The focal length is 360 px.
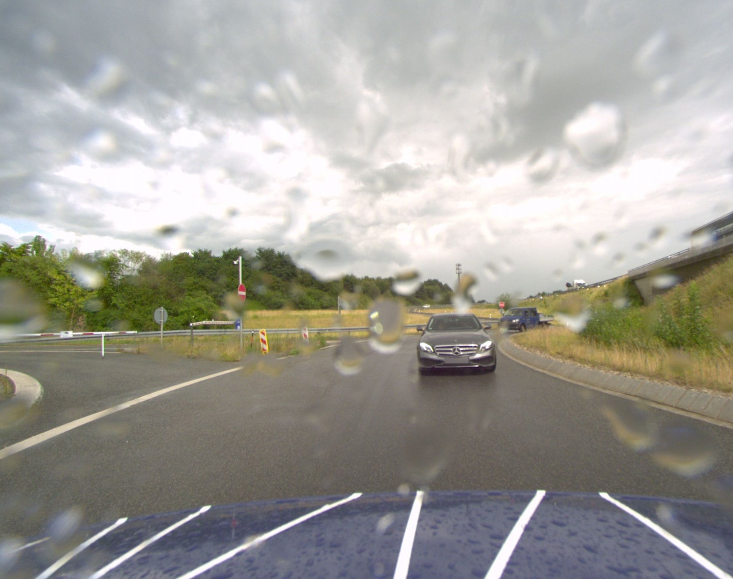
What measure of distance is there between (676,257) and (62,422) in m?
47.8

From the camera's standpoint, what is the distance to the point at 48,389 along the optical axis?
893cm

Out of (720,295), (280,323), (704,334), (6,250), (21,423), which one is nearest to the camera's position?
(21,423)

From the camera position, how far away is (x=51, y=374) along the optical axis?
1138 centimetres

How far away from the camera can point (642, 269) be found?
4382cm

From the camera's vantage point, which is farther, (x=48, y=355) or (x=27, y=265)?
(x=27, y=265)

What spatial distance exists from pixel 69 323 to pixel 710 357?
40.1 meters

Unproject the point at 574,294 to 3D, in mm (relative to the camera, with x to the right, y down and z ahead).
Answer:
(45110, 1101, 70476)

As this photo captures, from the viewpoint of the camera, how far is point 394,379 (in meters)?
8.45

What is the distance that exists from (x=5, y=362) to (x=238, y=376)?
10.3 metres

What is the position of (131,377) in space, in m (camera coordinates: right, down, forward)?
(-6.08, 2.39, 10.54)

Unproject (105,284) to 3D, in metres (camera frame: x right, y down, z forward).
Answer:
(-21.43, -0.22, 34.29)

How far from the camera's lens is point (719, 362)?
694 cm

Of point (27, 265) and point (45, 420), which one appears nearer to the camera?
point (45, 420)

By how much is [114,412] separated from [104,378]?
14.1 ft

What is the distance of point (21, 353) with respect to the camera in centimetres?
1827

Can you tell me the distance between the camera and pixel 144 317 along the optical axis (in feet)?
113

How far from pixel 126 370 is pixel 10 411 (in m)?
5.04

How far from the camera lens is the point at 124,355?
16.7m

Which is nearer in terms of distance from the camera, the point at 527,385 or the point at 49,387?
the point at 527,385

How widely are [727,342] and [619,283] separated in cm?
4939

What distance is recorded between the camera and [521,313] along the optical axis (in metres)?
26.7

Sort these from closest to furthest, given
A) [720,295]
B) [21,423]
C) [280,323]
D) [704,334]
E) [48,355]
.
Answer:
[21,423] → [704,334] → [720,295] → [48,355] → [280,323]
